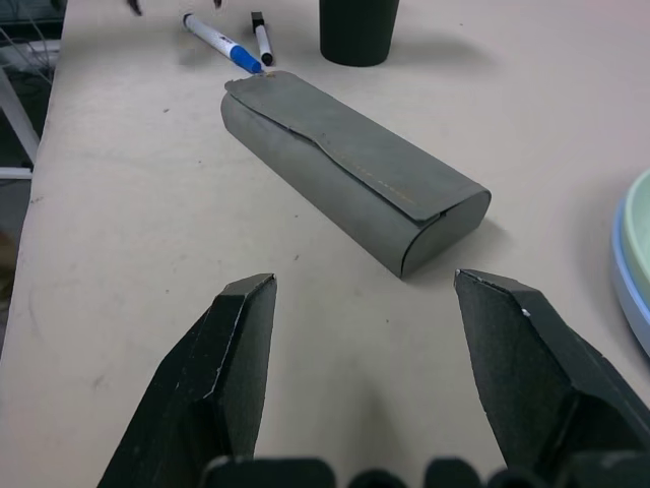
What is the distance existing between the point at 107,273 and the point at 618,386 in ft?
0.56

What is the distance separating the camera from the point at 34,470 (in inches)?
4.51

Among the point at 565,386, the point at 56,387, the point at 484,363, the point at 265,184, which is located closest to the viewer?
the point at 565,386

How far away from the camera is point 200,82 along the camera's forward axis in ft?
0.97

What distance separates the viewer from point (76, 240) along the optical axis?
0.18 metres

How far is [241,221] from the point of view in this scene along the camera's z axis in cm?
19.1

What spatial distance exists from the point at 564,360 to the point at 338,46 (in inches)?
12.09

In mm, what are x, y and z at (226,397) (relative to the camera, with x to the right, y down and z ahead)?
(-15, 24, 64)

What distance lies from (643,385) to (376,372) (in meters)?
0.10

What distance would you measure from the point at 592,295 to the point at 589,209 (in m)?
0.06

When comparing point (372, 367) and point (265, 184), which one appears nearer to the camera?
point (372, 367)

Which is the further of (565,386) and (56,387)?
(56,387)

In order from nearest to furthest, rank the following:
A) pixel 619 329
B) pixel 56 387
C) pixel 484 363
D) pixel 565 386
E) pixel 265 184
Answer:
pixel 565 386
pixel 484 363
pixel 56 387
pixel 619 329
pixel 265 184

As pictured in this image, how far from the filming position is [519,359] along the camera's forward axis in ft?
0.24

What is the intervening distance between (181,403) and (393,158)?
0.14 meters

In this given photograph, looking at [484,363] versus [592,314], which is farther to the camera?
[592,314]

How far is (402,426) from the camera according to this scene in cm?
12.9

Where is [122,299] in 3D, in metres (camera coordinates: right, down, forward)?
(-0.077, 0.021, 0.157)

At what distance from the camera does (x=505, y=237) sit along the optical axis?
0.632 ft

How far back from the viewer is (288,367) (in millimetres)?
141

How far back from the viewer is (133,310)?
0.15 meters

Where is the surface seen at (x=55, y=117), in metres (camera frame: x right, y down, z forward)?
(-0.165, -0.081, 0.250)

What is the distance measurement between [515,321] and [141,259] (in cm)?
14.9
